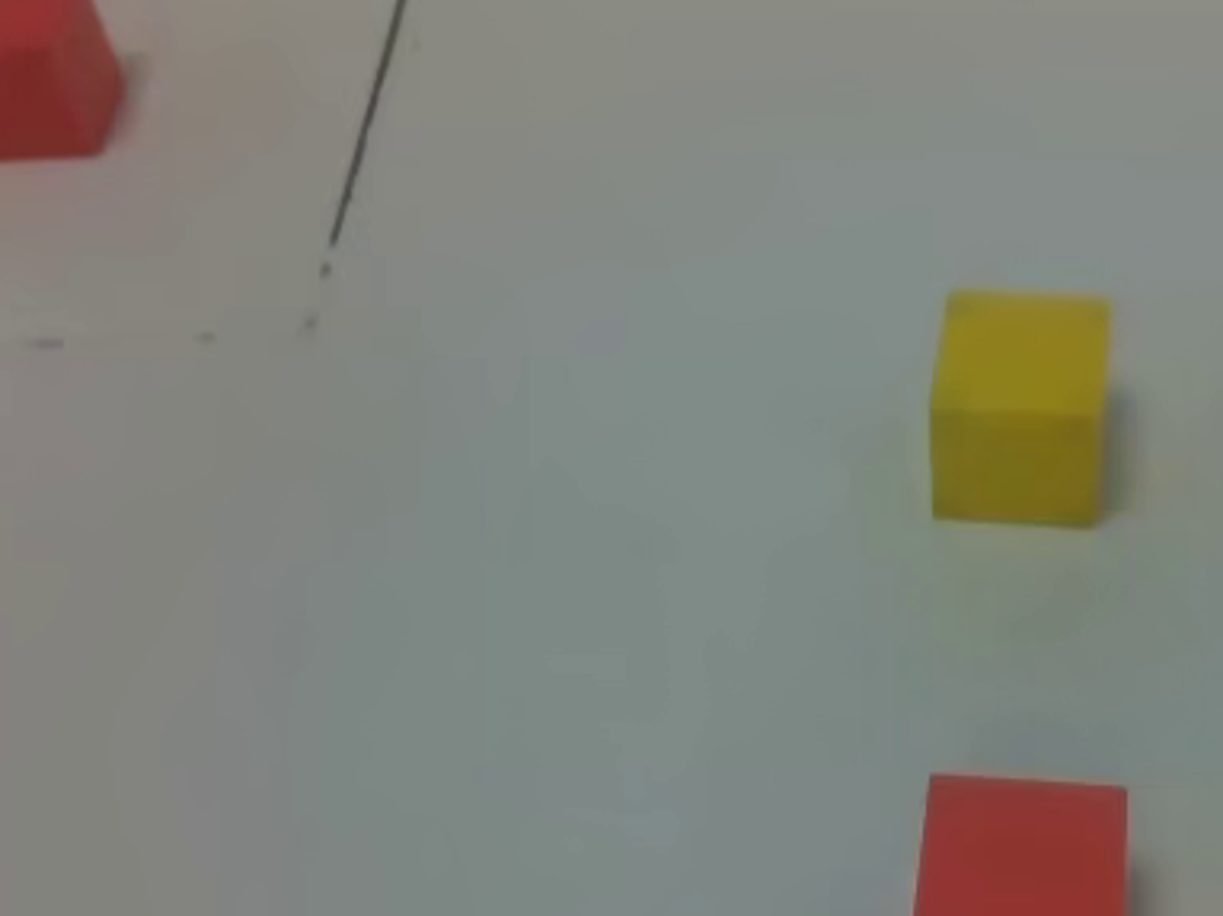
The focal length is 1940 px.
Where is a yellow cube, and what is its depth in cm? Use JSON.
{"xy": [1017, 403], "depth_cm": 45.4}
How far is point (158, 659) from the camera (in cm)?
47.0
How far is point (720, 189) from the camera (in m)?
0.572
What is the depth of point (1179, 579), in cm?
47.4
